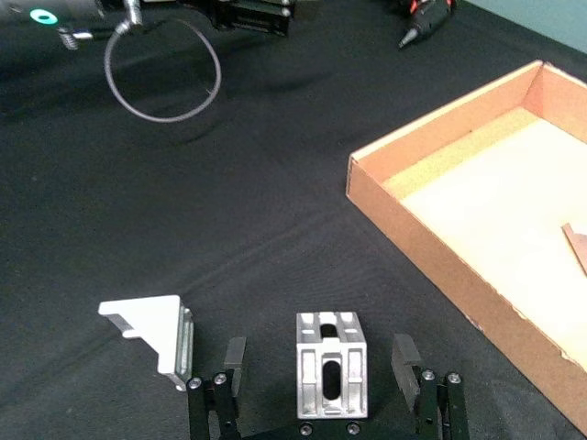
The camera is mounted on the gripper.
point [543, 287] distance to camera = 8.6 in
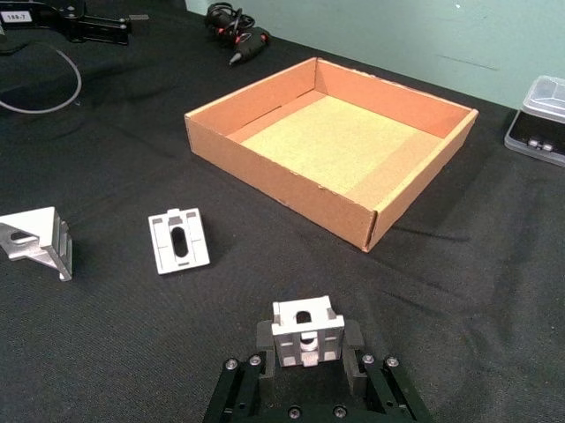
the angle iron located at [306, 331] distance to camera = 5.8 in
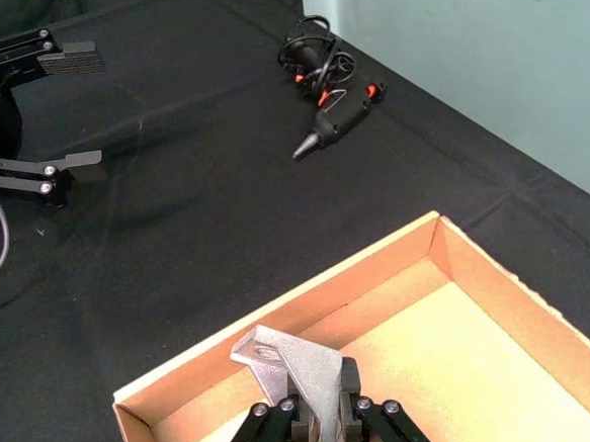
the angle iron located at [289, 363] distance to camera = 5.8 in
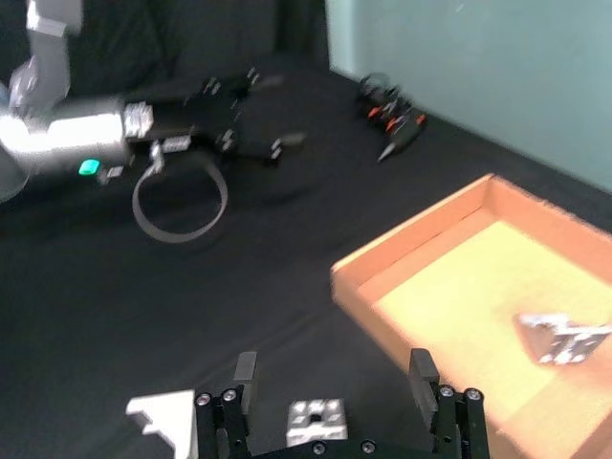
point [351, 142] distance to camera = 20.2 in
